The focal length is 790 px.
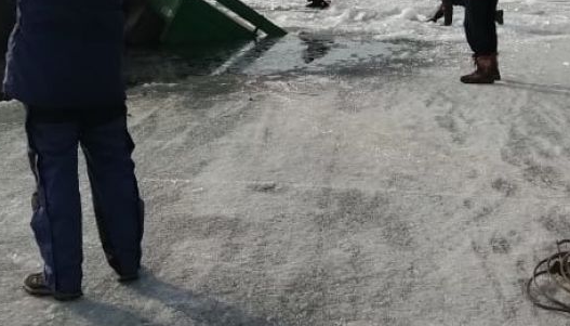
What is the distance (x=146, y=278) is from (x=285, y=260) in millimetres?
623

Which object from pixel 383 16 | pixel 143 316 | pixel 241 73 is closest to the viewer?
pixel 143 316

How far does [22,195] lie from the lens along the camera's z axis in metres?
4.48

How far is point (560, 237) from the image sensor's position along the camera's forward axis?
393 centimetres

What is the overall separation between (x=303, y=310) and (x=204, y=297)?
43 cm

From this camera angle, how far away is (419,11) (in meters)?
11.6

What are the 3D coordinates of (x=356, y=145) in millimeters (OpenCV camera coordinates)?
(489, -122, 5401)

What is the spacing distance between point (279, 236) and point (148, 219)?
0.74 m

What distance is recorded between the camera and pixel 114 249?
137 inches

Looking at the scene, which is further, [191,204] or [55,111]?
[191,204]

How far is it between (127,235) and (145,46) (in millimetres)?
5607

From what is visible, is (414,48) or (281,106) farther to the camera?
(414,48)

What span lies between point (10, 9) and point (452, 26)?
5.50 metres

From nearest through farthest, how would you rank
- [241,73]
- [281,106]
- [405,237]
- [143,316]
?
[143,316], [405,237], [281,106], [241,73]

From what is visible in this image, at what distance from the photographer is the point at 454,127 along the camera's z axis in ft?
19.1

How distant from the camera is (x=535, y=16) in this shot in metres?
11.3

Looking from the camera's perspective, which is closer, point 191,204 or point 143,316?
point 143,316

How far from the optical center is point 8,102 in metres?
6.47

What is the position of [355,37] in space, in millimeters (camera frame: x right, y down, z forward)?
(868, -1548, 9650)

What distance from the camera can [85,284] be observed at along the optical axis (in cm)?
352

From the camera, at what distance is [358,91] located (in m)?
6.89

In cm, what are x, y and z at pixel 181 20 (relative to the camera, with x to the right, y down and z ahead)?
(-114, -158, 870)

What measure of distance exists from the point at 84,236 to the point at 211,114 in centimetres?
231
